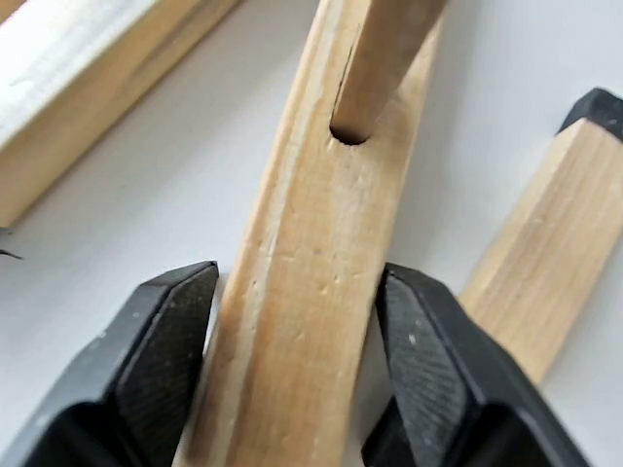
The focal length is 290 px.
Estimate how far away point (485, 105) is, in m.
0.11
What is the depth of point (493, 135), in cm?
11.0
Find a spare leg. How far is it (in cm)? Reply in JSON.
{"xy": [546, 252], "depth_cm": 9.6}
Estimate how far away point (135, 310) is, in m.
0.06
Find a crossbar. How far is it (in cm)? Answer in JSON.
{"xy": [390, 58], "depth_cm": 5.7}
